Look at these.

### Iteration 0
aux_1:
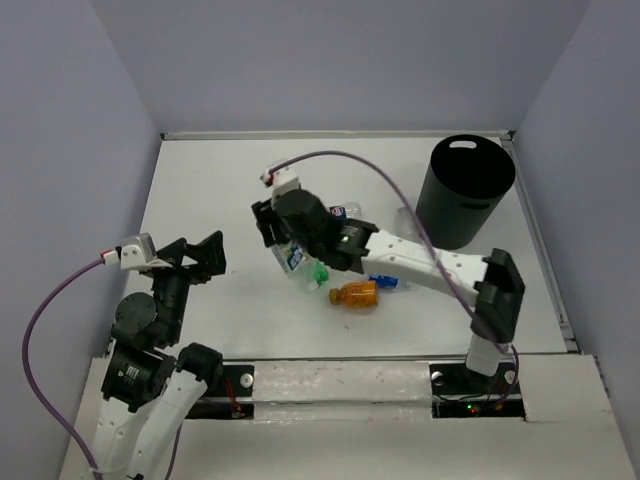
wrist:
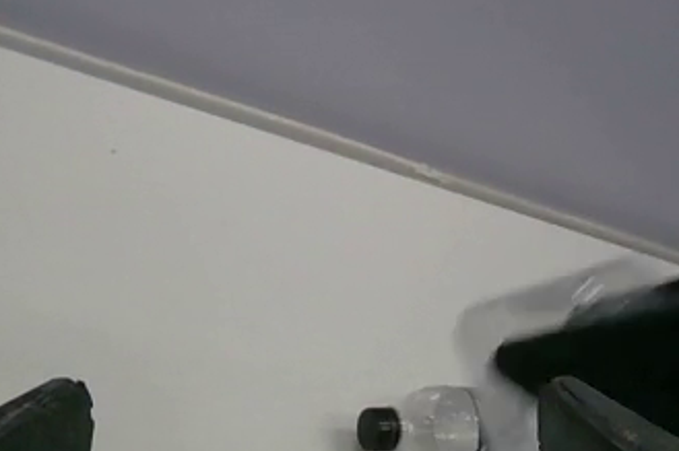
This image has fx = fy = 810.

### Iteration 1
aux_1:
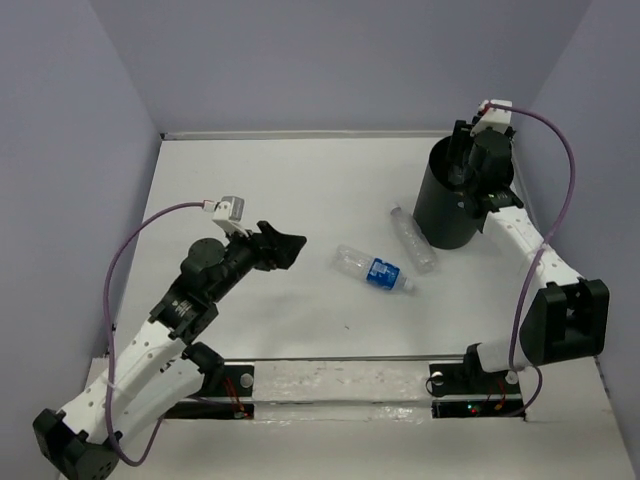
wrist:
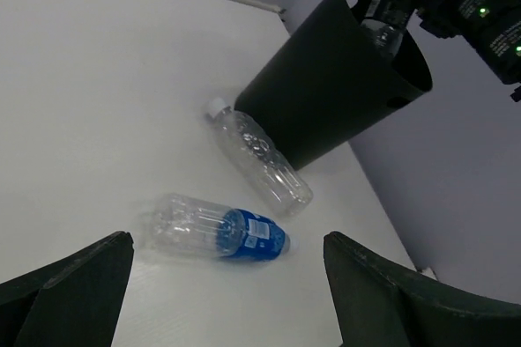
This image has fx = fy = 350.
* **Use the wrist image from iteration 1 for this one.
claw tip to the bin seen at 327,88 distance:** 36.7 centimetres
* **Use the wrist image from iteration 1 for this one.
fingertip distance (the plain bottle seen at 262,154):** 36.9 centimetres
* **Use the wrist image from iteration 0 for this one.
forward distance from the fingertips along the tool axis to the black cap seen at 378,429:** 18.5 centimetres
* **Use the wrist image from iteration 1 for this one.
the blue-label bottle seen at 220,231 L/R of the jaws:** left
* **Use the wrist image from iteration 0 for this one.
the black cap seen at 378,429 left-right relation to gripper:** right
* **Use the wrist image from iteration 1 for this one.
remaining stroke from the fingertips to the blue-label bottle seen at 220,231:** 15.3 centimetres
